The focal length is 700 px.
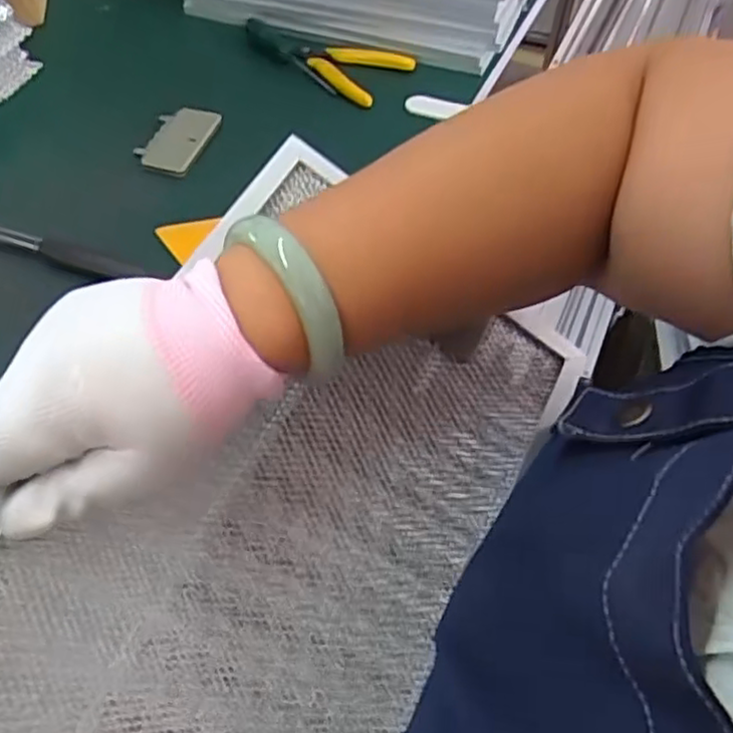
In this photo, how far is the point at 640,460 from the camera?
246 millimetres

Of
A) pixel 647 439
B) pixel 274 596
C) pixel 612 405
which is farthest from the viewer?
pixel 274 596

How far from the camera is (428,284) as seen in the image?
0.279 m

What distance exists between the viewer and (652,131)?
28.8 centimetres

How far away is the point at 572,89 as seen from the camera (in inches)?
11.56

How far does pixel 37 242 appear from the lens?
541 millimetres

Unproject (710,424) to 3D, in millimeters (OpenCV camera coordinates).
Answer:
(105, 19, 230)

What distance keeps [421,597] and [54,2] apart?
0.765m

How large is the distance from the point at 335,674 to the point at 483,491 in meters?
0.117

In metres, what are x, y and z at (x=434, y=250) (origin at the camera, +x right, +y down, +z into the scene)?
(0.024, -0.043, 0.273)

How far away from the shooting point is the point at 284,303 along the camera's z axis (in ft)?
0.851

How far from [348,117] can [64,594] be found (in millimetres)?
543

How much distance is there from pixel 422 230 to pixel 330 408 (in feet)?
0.349

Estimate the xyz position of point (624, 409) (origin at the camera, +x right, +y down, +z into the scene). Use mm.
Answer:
(93, 17, 271)

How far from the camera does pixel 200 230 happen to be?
0.557 meters

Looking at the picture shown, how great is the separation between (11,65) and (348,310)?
0.591 meters

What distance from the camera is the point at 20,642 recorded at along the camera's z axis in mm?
248

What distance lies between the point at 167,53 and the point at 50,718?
69.7 centimetres

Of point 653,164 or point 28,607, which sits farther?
point 653,164

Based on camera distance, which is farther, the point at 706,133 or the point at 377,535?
the point at 377,535

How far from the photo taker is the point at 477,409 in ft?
1.249

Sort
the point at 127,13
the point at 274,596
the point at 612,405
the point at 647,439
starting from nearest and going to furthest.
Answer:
the point at 647,439
the point at 612,405
the point at 274,596
the point at 127,13

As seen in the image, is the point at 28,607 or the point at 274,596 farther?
the point at 274,596
